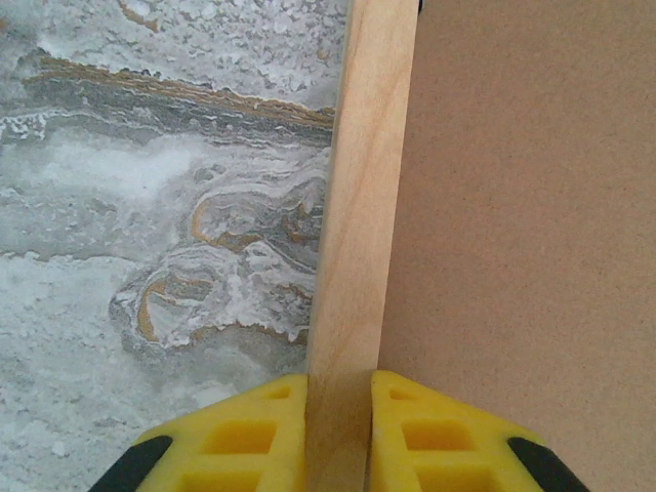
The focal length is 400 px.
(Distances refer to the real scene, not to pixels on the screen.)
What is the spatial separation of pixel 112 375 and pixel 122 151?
2.16 inches

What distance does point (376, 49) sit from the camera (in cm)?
8.6

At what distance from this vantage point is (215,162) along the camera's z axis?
0.101m

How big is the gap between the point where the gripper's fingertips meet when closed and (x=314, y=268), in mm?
32

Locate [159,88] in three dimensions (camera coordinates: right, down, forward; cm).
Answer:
(-4.3, -3.9, 9.9)

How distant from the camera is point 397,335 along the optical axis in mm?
103

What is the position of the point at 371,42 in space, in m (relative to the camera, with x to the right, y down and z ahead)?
(0.008, -0.044, 0.086)

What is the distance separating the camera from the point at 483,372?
0.344 ft

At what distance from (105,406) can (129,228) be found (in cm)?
4.4

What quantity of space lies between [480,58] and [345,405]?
0.091 m

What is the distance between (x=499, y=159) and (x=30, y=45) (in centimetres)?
11.8

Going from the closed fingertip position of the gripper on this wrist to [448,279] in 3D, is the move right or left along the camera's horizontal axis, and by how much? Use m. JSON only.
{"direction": "right", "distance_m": 0.028}

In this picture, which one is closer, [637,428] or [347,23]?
[347,23]

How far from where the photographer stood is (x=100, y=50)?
0.097 m

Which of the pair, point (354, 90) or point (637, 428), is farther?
point (637, 428)

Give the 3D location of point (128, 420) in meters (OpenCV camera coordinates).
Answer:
(-0.050, 0.043, 0.098)

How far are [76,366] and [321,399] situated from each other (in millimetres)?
61

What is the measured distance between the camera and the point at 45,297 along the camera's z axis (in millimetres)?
96

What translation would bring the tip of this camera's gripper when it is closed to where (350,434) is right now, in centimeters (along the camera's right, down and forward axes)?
(0.2, 0.5, -0.7)

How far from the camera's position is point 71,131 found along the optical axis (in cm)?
9.6

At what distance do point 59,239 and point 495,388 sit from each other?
0.116m

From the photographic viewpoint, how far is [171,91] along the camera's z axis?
0.099m

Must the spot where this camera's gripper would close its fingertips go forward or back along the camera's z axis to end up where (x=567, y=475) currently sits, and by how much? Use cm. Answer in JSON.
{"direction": "back", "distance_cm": 3.9}

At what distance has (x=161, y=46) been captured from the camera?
99 millimetres
